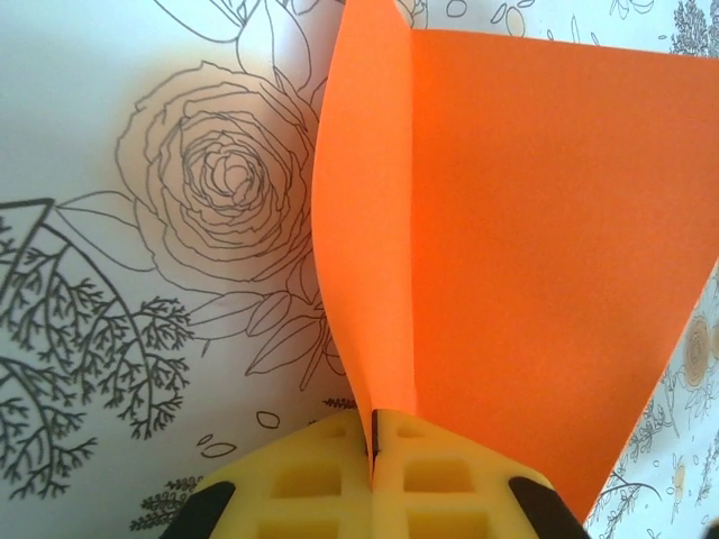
distance from the surface at <94, 112> to the surface at <230, 313> - 39 millimeters
distance from the surface at <92, 124> to the surface at <620, 200> - 103 millimeters
distance from the surface at <8, 191> to the surface at <249, 185> - 36 millimeters
lens-to-surface at <8, 191> distance - 60 millimeters
depth order the surface at <94, 112> vs the surface at <380, 276> - farther - The surface at <380, 276>
the surface at <92, 124> or the surface at <620, 200> in front - The surface at <92, 124>
the surface at <230, 313> depth - 80 millimeters
